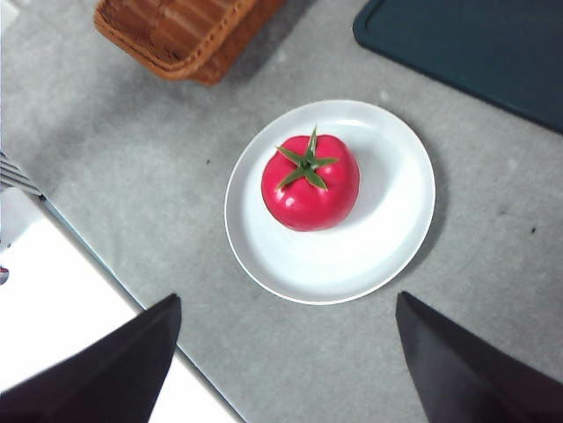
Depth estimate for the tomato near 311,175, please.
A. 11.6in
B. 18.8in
A
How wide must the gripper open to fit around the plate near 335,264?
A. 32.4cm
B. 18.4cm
B
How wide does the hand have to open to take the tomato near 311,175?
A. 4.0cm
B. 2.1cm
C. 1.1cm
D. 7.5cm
D
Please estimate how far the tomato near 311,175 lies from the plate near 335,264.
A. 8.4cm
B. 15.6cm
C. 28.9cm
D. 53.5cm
A
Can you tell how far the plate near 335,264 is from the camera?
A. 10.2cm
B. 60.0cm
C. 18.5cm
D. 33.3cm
D
